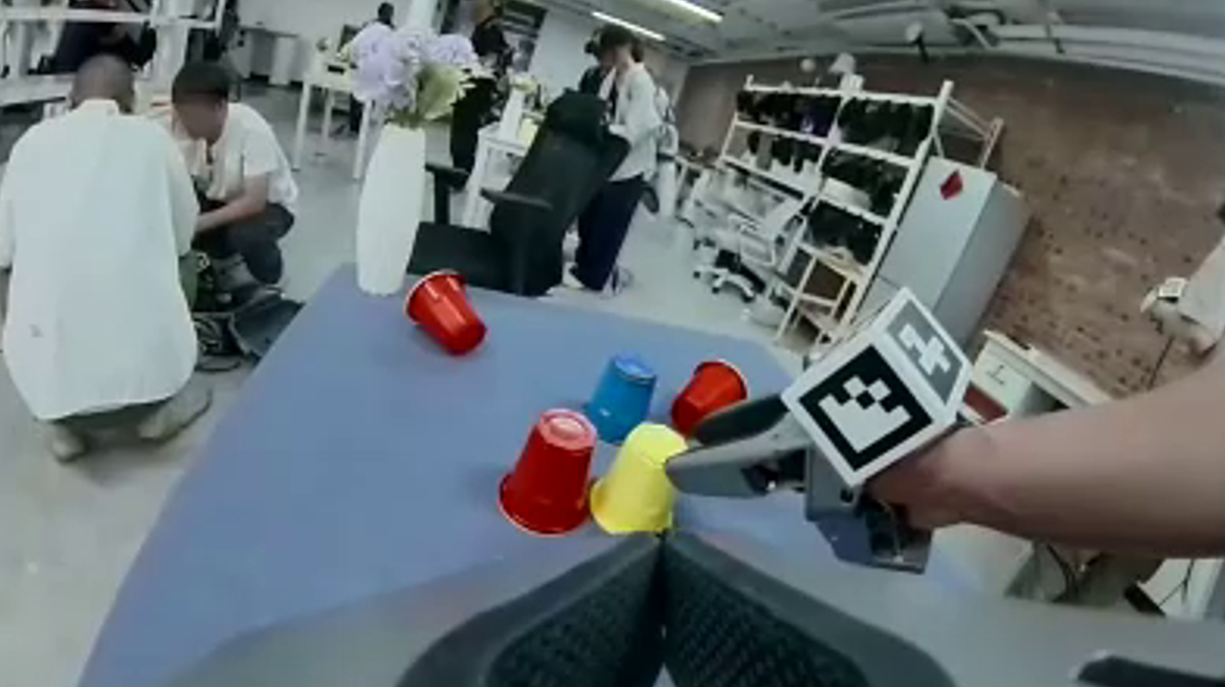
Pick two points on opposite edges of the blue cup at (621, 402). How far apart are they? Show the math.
Physical span ≈ 8.9 cm
Endpoints: (604, 438), (643, 359)
Span in pixels = √((643 - 604)² + (438 - 359)²) = 88 px
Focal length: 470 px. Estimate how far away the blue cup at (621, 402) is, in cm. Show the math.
Depth = focal length · physical span / span in pixels = 470 · 8.9 / 88 = 47.5 cm
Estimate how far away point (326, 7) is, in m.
4.455
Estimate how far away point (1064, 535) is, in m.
0.196
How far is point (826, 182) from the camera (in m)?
3.485
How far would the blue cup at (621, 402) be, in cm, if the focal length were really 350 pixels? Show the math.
Depth = focal length · physical span / span in pixels = 350 · 8.9 / 88 = 35.4 cm
